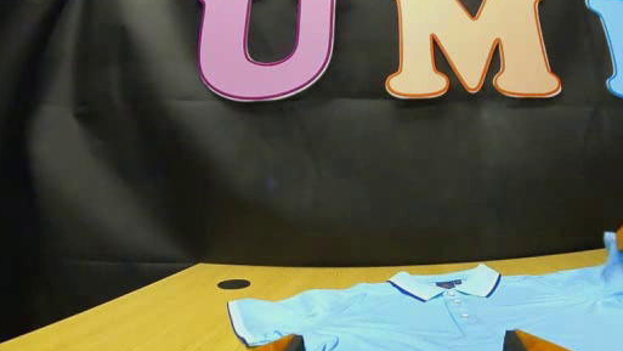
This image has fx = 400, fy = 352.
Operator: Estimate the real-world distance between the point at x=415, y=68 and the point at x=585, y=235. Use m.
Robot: 0.479 m
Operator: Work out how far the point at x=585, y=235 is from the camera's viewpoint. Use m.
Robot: 0.584 m
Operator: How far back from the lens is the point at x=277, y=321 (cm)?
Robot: 39.9 cm
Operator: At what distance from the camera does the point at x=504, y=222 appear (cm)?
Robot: 61.6 cm
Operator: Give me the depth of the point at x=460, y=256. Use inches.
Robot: 24.9 in
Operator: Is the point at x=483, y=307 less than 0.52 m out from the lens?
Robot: yes
